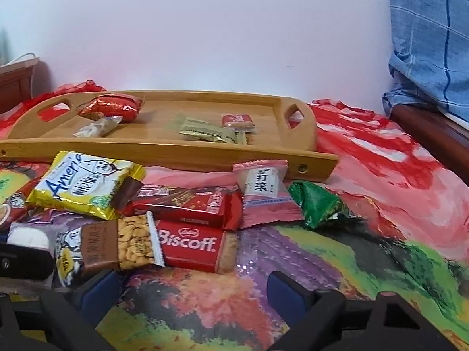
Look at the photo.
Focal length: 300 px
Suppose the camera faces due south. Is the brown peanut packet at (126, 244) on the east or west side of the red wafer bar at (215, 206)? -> East
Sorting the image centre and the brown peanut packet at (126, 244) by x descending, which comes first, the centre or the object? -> The centre
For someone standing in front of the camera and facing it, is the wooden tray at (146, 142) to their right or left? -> Right
